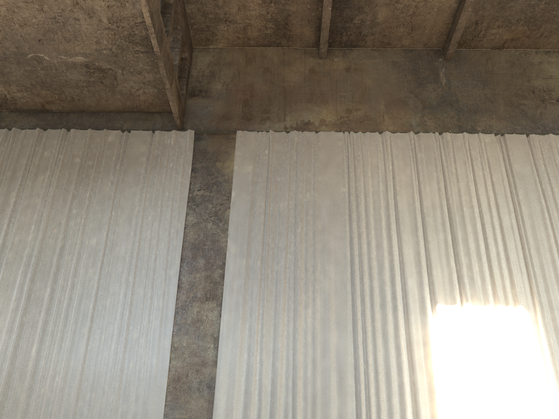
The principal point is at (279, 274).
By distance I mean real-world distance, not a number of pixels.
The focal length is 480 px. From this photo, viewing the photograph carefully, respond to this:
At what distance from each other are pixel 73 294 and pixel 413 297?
6.72 m

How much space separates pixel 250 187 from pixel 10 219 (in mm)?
5139

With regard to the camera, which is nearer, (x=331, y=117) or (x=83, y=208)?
(x=83, y=208)

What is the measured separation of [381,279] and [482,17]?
717 cm

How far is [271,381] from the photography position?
881 cm

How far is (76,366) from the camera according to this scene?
893 cm

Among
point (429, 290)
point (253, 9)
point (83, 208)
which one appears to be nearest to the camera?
point (429, 290)

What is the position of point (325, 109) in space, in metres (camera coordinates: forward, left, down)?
(11.60, -1.10, -3.99)

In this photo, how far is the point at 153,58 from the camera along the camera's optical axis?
10.1 meters

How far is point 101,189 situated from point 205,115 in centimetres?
305

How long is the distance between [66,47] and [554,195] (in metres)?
10.8

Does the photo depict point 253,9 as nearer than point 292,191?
No

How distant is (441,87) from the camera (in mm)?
11857

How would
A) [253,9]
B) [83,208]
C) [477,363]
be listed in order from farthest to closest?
1. [253,9]
2. [83,208]
3. [477,363]

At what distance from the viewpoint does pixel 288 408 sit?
8573mm

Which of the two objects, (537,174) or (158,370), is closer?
(158,370)

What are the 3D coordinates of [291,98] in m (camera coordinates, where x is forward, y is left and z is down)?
(11.74, -0.30, -4.31)

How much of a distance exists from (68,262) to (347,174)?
619cm

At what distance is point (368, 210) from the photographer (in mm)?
10206

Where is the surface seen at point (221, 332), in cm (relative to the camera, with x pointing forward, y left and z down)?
(914, 110, 111)

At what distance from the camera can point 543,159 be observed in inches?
424

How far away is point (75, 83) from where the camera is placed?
425 inches

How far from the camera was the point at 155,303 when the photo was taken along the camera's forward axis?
9.41m
